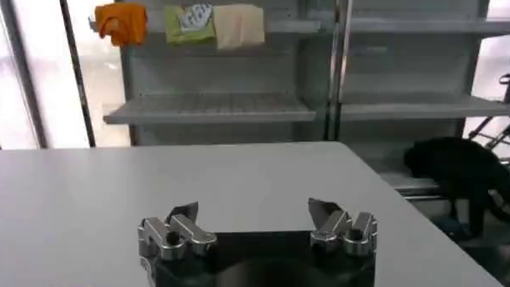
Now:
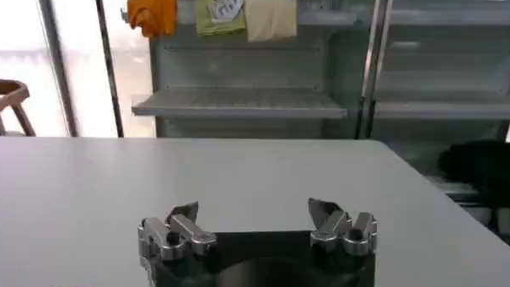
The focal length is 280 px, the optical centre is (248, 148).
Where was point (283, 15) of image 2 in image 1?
[251, 23]
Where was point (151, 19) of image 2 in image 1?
[120, 28]
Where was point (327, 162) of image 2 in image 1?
[292, 164]
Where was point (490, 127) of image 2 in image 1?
[448, 124]
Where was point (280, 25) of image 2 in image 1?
[248, 33]
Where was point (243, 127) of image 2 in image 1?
[217, 133]
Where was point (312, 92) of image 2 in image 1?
[283, 96]
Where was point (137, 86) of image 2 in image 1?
[109, 94]
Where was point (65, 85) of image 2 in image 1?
[32, 95]
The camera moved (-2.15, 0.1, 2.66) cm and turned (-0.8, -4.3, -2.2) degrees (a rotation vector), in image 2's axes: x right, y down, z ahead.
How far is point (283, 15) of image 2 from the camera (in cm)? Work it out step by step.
Match in image 1: (251, 23)
Lens distortion: small
Corrected for the turn = (251, 23) rotated by (0.8, 4.3, 2.2) degrees = (277, 18)
Shift in x = 277 − 283 = -6 px, too small to triangulate
Estimated depth ≈ 104.2 cm
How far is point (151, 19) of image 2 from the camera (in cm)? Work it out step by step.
Match in image 1: (120, 28)
Lens distortion: small
Corrected for the turn = (120, 28) rotated by (0.8, 4.3, 2.2) degrees = (149, 23)
Shift in y = 23 − 19 = 4 px, too small to triangulate
Estimated depth ≈ 103.8 cm
